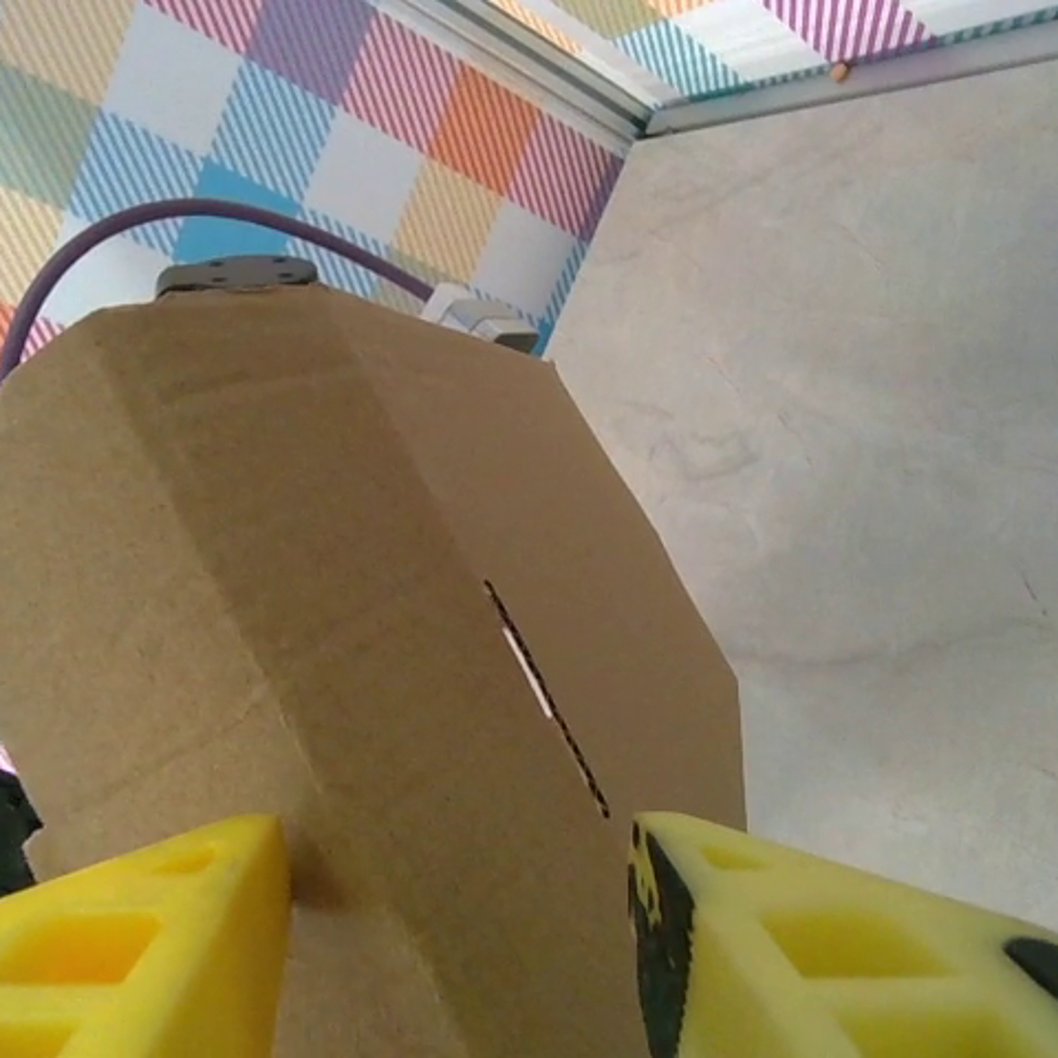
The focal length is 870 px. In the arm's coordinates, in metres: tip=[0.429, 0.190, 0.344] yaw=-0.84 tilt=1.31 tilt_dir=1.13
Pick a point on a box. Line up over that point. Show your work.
Box: pixel (298, 552)
Where the gripper would land: (455, 858)
Error right in the image ~ -0.003 m
Error up in the image ~ 0.035 m
Image right, in the arm's axes = (cos(yaw), sin(yaw)) = (cos(-0.84), sin(-0.84)) = (0.667, -0.745)
Image up, in the arm's axes = (-sin(yaw), cos(yaw)) = (0.745, 0.667)
Move = error right * image right + error up * image up = -0.003 * (0.667, -0.745) + 0.035 * (0.745, 0.667) = (0.024, 0.026) m
Goal = tip + move = (0.429, 0.190) + (0.024, 0.026) = (0.453, 0.216) m
Distance to move = sqrt(0.024**2 + 0.026**2) = 0.035 m
Lined up to begin with (within 0.02 m)? 0.035 >= 0.02, so no
